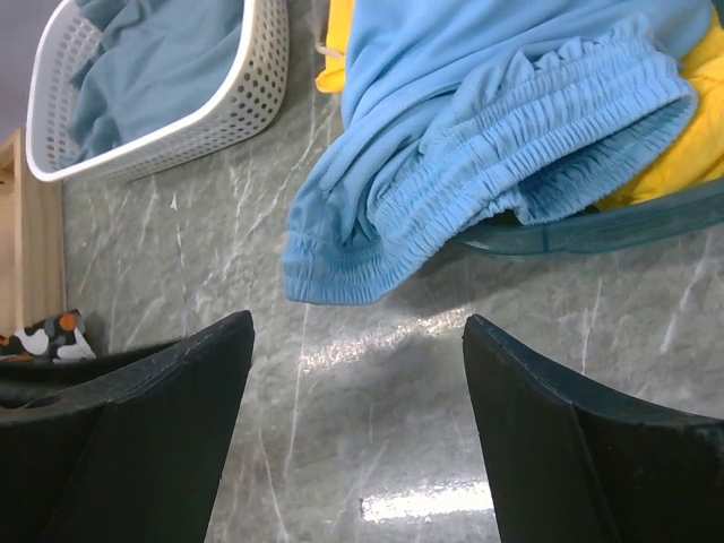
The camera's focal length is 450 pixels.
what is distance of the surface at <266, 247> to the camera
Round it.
17 in
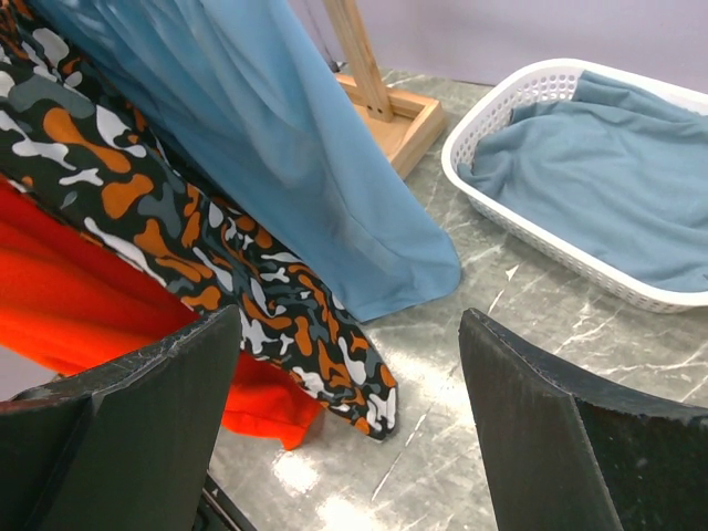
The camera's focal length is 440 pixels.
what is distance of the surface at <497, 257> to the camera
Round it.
22 in
